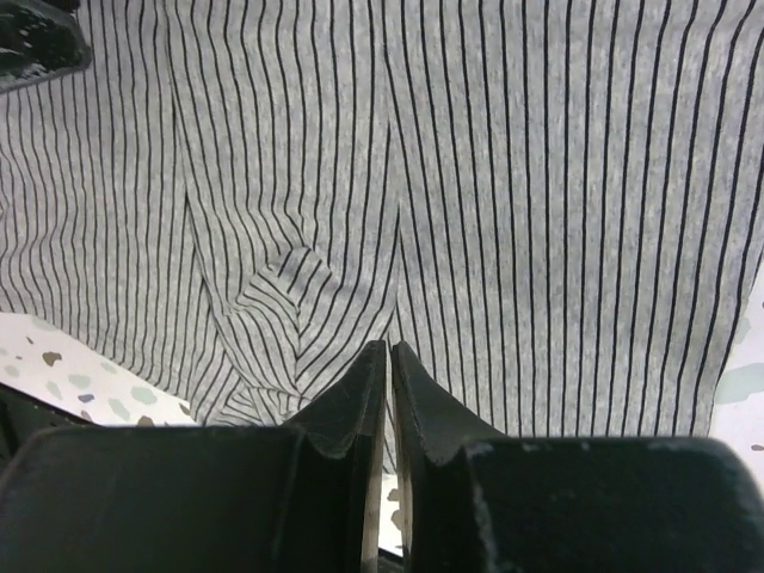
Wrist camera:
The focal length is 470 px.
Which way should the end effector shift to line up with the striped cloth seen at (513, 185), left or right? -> right
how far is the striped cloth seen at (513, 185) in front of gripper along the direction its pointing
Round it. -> 5 centimeters
